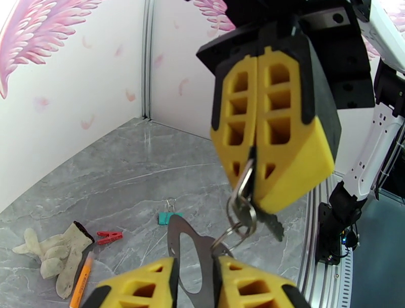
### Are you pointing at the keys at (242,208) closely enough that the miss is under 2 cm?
No

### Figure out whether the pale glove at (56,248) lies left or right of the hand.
left

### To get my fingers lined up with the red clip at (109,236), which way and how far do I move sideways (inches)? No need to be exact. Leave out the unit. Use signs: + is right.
-7

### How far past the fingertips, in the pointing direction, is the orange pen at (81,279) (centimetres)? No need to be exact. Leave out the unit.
10

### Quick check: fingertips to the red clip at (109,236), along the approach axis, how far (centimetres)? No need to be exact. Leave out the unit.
21

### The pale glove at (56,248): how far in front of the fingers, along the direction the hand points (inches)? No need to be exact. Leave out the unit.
5

